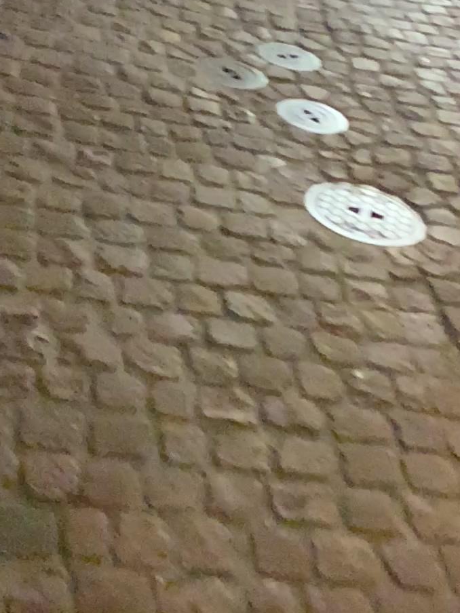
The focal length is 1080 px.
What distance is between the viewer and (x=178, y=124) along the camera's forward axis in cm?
276

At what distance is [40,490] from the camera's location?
1.64 metres

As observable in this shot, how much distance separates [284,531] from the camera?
5.54 feet

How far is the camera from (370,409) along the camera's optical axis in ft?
6.49

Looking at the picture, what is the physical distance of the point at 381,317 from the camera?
7.34 ft

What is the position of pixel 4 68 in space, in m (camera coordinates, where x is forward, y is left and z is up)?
(2.76, 0.58, 0.62)

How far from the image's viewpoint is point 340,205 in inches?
103

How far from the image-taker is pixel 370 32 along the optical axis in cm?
368

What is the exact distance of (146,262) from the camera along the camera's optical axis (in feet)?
7.26

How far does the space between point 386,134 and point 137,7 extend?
3.04 feet

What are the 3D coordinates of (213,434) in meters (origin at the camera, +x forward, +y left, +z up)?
(1.83, 0.03, -0.21)

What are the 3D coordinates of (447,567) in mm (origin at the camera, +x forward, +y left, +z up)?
(1695, -337, -402)

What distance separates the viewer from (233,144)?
9.03ft
